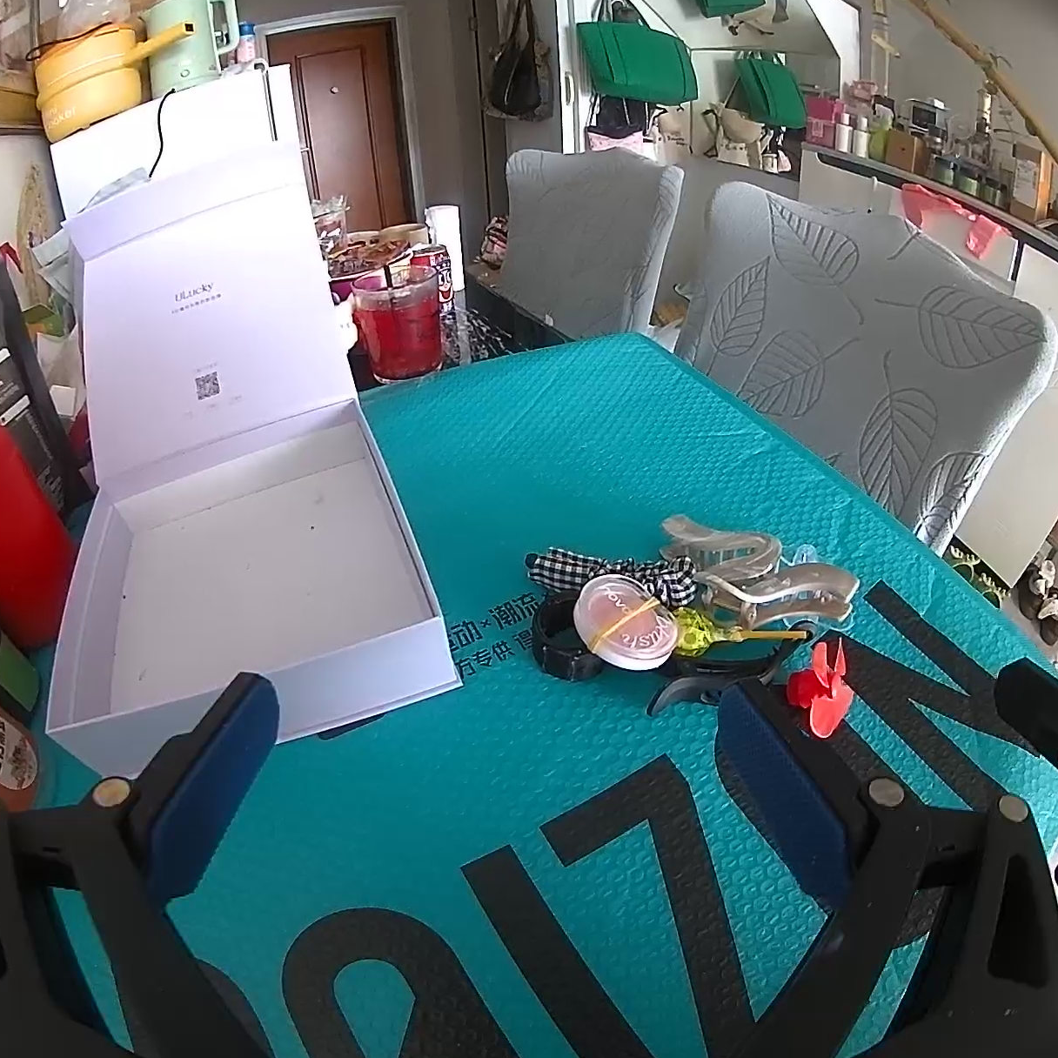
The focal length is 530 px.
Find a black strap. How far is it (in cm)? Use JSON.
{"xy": [560, 647], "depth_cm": 25.6}
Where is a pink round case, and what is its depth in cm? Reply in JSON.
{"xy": [626, 626], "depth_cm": 24.7}
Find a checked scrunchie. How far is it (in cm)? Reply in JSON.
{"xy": [582, 565], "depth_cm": 29.4}
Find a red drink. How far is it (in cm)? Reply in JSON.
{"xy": [398, 324], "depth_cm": 47.9}
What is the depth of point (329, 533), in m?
0.357
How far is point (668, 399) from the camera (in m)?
0.447
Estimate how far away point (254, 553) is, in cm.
34.8
